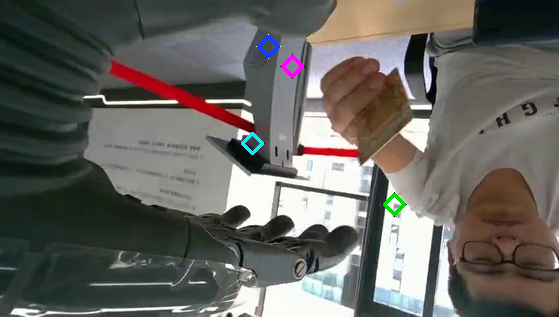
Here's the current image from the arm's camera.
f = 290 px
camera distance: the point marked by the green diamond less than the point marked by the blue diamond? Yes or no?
no
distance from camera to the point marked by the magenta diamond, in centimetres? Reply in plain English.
The camera sees the point marked by the magenta diamond at a depth of 127.9 centimetres.
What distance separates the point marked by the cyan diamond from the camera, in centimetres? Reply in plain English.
Looking through the camera, the point marked by the cyan diamond is about 116.8 centimetres away.
